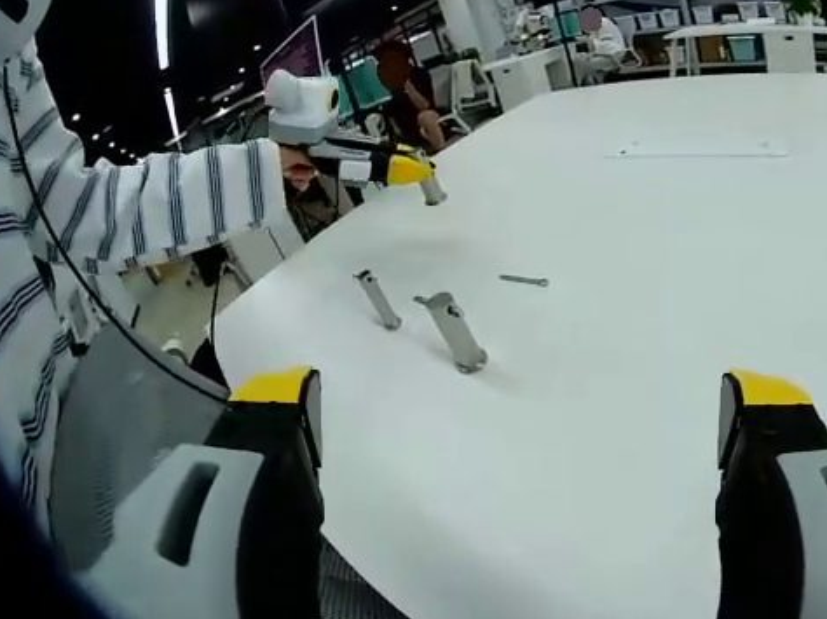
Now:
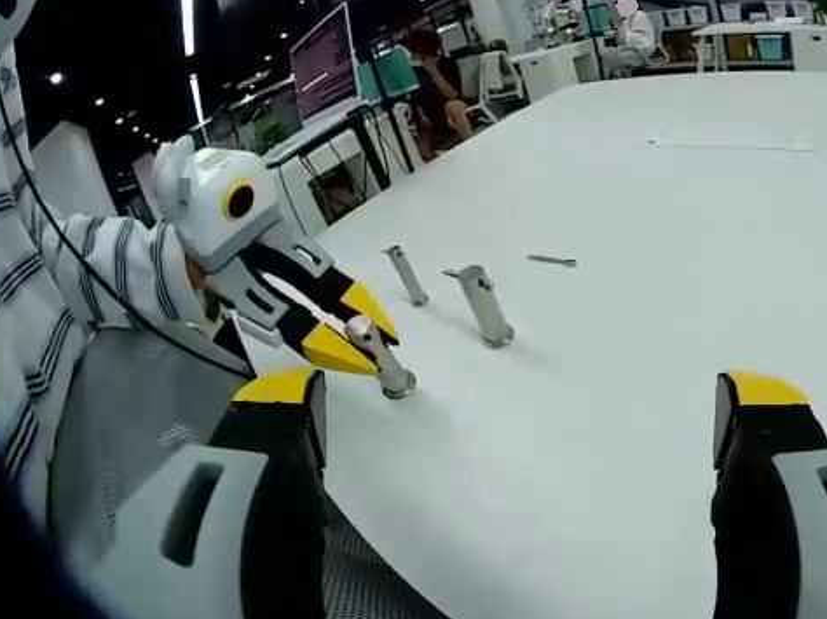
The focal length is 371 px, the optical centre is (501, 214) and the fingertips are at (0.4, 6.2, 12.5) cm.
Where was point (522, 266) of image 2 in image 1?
[494, 286]
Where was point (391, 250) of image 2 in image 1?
[362, 275]
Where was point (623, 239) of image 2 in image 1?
[597, 254]
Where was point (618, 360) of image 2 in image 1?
[593, 381]
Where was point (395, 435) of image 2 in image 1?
[371, 461]
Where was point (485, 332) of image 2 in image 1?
[458, 357]
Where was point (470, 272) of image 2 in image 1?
[439, 300]
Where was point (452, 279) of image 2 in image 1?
[422, 307]
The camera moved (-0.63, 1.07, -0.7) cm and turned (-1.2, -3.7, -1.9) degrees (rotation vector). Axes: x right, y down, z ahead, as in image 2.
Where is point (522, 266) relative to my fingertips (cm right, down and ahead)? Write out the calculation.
Same point in image 1: (494, 286)
Lens distortion: too large to triangulate
Depth ≈ 35.4 cm
Right of the camera = (x - centre x) * depth / focal length = (522 - 501) * 35.4 / 371 = 2.0 cm
Down from the camera = (y - centre y) * depth / focal length = (266 - 214) * 35.4 / 371 = 5.0 cm
Offset = (right, down, depth) - fingertips = (2.0, 5.0, 35.4) - (0.4, 6.2, 12.5) = (1.6, -1.2, 22.9) cm
Between the fingers? no
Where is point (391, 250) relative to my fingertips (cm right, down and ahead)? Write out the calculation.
Same point in image 1: (362, 275)
Lens distortion: too large to triangulate
Depth ≈ 32.1 cm
Right of the camera ≈ -9.9 cm
Down from the camera ≈ 3.2 cm
Offset = (right, down, depth) - fingertips = (-9.9, 3.2, 32.1) - (0.4, 6.2, 12.5) = (-10.3, -3.0, 19.6) cm
Between the fingers? no
